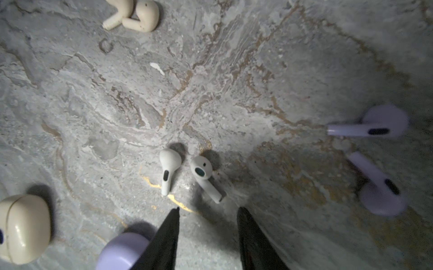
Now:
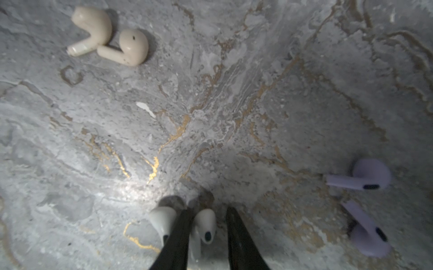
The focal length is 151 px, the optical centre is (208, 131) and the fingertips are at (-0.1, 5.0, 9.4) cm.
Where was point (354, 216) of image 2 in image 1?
[360, 168]
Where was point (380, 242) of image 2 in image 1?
[391, 197]
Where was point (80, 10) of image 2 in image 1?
out of view
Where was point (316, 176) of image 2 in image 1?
[317, 128]
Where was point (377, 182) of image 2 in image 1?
[387, 126]
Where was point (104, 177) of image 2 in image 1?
[126, 125]
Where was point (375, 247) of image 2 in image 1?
[386, 204]
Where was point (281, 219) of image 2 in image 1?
[277, 171]
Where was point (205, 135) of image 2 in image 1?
[205, 88]
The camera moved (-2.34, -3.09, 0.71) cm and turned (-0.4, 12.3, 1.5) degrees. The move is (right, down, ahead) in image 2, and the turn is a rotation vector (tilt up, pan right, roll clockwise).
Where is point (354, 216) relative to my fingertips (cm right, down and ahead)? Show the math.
Same point in image 1: (360, 168)
Lens distortion: small
With the camera's turn undone = (360, 168) rotated by (0.4, -12.3, -1.5) degrees = (306, 158)
Disparity in y = 158 - 216 = -58 px
Pixels from centre = 158 - 131 = 27 px
Depth = (focal length × move down - pixels from centre × move ahead) / disparity = (151 × (-3.09) - 27 × 0.71) / (-58) = (-466.59 - 19.17) / (-58) = -485.76 / (-58) = 8.4 cm
Right of the camera ≈ 8.1 cm
Down from the camera ≈ 4.4 cm
Offset = (right, down, depth) - fingertips = (8.1, 4.4, 8.4) - (-0.1, 5.0, 9.4) = (8.2, -0.6, -1.0) cm
Is that point where the fingertips would close? no
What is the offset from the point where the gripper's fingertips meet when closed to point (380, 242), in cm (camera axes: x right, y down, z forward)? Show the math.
Same point in image 1: (391, 197)
Lens distortion: small
With the camera's turn undone = (391, 197) rotated by (0.4, -12.3, -1.5) degrees = (328, 180)
Disparity in y = 180 - 242 = -62 px
Pixels from centre = 180 - 131 = 49 px
Depth = (focal length × move down - pixels from centre × move ahead) / disparity = (151 × (-3.09) - 49 × 0.71) / (-62) = (-466.59 - 34.79) / (-62) = -501.38 / (-62) = 8.1 cm
Right of the camera ≈ 9.2 cm
Down from the camera ≈ 5.6 cm
Offset = (right, down, depth) - fingertips = (9.2, 5.6, 8.1) - (-0.1, 5.0, 9.4) = (9.3, 0.6, -1.3) cm
Is that point where the fingertips would close? no
